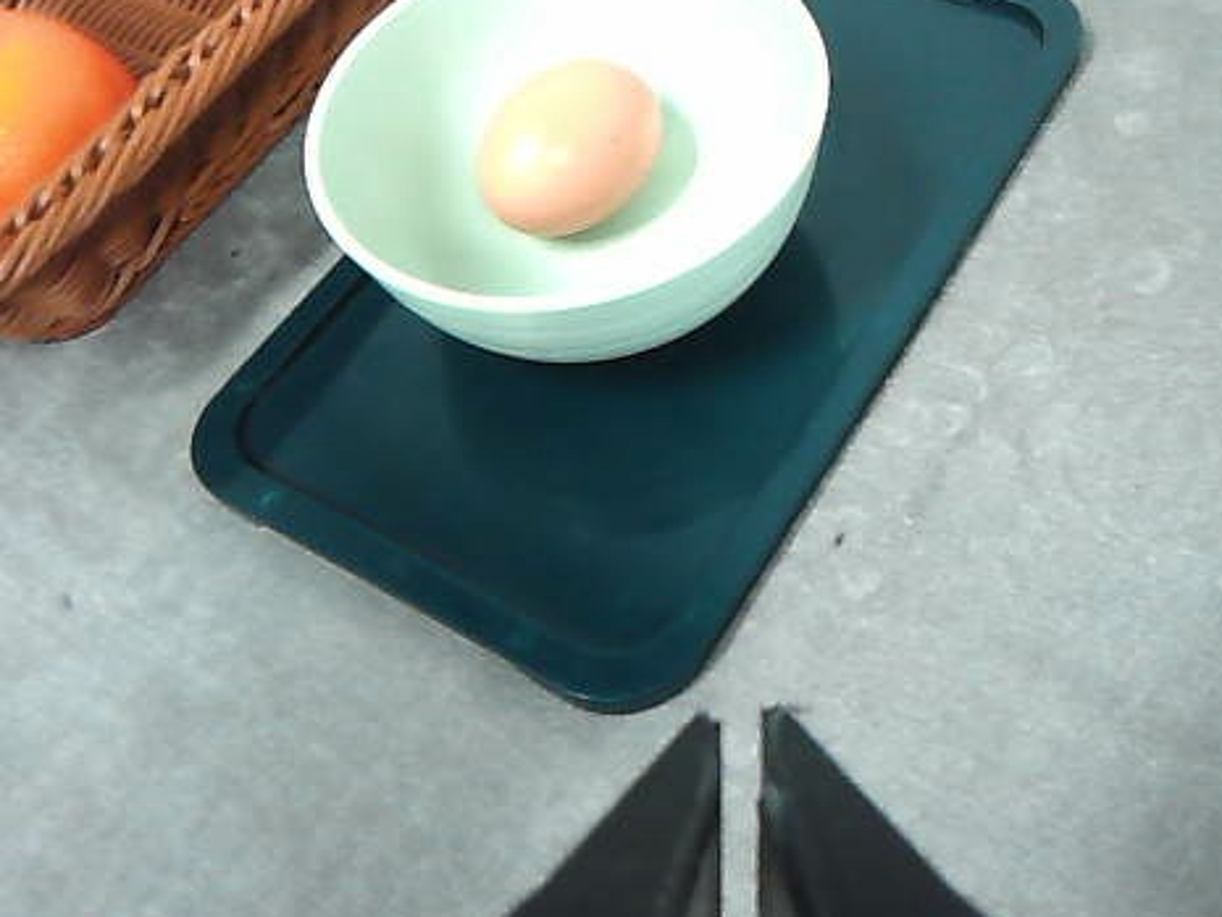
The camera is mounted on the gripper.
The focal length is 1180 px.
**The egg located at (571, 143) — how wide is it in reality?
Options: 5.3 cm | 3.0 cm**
5.3 cm

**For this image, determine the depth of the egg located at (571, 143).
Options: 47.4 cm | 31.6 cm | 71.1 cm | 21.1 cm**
31.6 cm

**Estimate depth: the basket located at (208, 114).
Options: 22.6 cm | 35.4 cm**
35.4 cm

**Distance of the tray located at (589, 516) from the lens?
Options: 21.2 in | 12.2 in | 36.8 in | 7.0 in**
12.2 in

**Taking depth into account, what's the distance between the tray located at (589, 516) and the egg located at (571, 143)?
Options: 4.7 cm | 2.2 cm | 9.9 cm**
9.9 cm

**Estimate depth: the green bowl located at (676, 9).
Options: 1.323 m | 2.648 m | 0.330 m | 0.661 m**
0.330 m

